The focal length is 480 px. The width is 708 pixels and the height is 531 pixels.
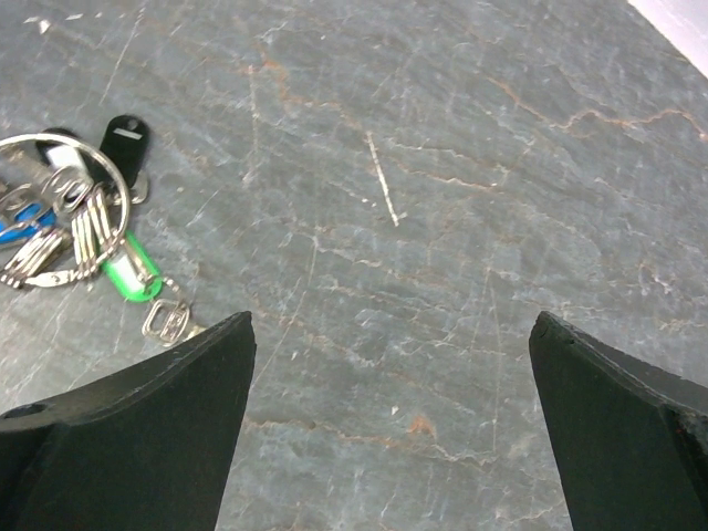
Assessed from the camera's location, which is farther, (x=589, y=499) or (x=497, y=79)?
(x=497, y=79)

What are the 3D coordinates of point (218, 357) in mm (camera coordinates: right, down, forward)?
(-33, 23, 120)

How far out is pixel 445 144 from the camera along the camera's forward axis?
350mm

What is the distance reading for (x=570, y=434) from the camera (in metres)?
0.111

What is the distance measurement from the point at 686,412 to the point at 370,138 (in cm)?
29.2

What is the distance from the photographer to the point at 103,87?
0.298m

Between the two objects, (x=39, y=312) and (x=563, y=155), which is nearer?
(x=39, y=312)

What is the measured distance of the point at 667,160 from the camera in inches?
15.96

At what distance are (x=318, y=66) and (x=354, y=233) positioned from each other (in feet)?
0.397

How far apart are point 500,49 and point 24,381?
39.2cm

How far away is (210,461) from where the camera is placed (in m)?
0.115

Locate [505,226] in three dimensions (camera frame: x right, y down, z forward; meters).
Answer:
(0.114, -0.029, 0.349)

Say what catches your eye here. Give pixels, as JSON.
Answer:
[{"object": "silver ring", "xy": [40, 210]}]

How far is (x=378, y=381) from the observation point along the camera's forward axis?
0.305 m

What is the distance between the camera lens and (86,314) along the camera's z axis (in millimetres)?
273

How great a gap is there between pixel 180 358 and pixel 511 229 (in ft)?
0.962

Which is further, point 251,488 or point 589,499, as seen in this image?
point 251,488

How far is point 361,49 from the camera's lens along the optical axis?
34.7 cm
